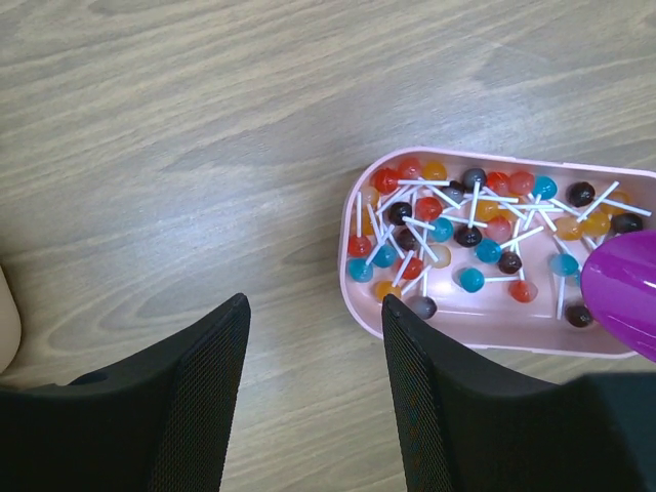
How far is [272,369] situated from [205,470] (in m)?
0.159

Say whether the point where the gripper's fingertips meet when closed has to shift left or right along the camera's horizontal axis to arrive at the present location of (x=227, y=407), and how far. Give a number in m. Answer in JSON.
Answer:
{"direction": "left", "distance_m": 0.023}

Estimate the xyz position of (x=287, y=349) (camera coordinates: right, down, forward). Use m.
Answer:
(-0.027, 0.062, 0.252)

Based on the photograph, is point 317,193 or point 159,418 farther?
point 317,193

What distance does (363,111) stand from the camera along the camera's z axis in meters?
0.235

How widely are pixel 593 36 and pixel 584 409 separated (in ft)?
0.919

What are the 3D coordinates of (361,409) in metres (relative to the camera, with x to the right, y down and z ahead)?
(0.020, 0.103, 0.261)

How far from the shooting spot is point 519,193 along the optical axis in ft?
0.759

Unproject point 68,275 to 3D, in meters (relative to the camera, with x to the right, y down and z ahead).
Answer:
(-0.158, 0.015, 0.239)

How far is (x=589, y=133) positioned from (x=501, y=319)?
0.416 feet

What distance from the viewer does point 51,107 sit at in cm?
22.5

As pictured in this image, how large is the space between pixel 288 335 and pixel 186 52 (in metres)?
0.176

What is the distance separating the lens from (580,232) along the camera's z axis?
0.781 feet

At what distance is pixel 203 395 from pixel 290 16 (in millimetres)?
213

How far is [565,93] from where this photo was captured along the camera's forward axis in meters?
0.240

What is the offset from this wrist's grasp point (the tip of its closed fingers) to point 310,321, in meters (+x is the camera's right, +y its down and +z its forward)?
(-0.006, 0.025, 0.101)

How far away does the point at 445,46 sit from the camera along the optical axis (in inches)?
9.15

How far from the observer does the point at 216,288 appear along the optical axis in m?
0.245

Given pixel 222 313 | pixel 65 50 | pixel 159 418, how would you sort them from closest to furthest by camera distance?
1. pixel 159 418
2. pixel 222 313
3. pixel 65 50

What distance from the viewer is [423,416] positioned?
0.268ft

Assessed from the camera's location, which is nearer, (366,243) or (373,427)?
(366,243)

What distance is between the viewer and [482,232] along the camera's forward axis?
23.9cm

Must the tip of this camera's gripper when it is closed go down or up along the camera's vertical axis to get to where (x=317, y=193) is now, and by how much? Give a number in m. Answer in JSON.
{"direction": "up", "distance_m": 0.053}

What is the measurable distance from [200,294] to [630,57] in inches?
11.69

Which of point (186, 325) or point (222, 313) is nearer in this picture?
point (222, 313)

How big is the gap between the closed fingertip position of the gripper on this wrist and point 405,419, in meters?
0.059

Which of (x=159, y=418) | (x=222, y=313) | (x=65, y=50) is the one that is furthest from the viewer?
(x=65, y=50)
